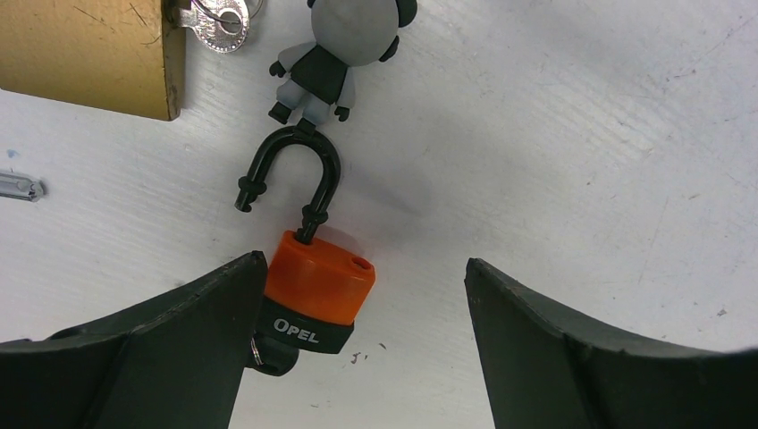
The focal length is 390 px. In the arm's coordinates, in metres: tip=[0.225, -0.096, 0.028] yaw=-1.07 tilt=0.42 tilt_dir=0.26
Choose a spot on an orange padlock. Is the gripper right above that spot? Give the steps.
Orange padlock: pixel (317, 288)
Going straight down, the gripper lands at: (360, 236)
Gap right in the picture ≈ -0.018 m
Gap up in the picture ≈ -0.012 m
Picture right, in the arm's axes = (cos(yaw), sin(yaw)) = (cos(-1.07), sin(-1.07)) = (0.480, -0.877)
Picture up, in the arm's axes = (-sin(yaw), cos(yaw)) = (0.877, 0.480)
Move = gap right × picture right + gap up × picture up = -0.018 × (0.480, -0.877) + (-0.012) × (0.877, 0.480) = (-0.019, 0.010) m
New position = tip + move = (0.225, -0.096) + (-0.019, 0.010) = (0.206, -0.086) m
Length of the move = √((-0.019)² + 0.010²) = 0.021 m
Lined up (within 0.02 m)? 0.021 ≥ 0.02, so no
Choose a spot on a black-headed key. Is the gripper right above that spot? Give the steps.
Black-headed key: pixel (273, 359)
Going straight down, the gripper lands at: (360, 236)
Gap right in the picture ≈ -0.042 m
Gap up in the picture ≈ -0.053 m
Picture right, in the arm's axes = (cos(yaw), sin(yaw)) = (cos(-1.07), sin(-1.07)) = (0.480, -0.877)
Picture up, in the arm's axes = (-sin(yaw), cos(yaw)) = (0.877, 0.480)
Move = gap right × picture right + gap up × picture up = -0.042 × (0.480, -0.877) + (-0.053) × (0.877, 0.480) = (-0.067, 0.011) m
New position = tip + move = (0.225, -0.096) + (-0.067, 0.011) = (0.158, -0.085) m
Length of the move = √((-0.067)² + 0.011²) = 0.068 m
Lined up (within 0.02 m)? 0.068 ≥ 0.02, so no
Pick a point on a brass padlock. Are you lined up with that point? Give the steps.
Brass padlock: pixel (89, 54)
Going straight down, the gripper lands at: (360, 236)
Gap right in the picture ≈ -0.079 m
Gap up in the picture ≈ 0.075 m
Picture right, in the arm's axes = (cos(yaw), sin(yaw)) = (cos(-1.07), sin(-1.07)) = (0.480, -0.877)
Picture up, in the arm's axes = (-sin(yaw), cos(yaw)) = (0.877, 0.480)
Move = gap right × picture right + gap up × picture up = -0.079 × (0.480, -0.877) + 0.075 × (0.877, 0.480) = (0.028, 0.105) m
New position = tip + move = (0.225, -0.096) + (0.028, 0.105) = (0.253, 0.009) m
Length of the move = √(0.028² + 0.105²) = 0.109 m
Lined up (within 0.02 m)? 0.109 ≥ 0.02, so no
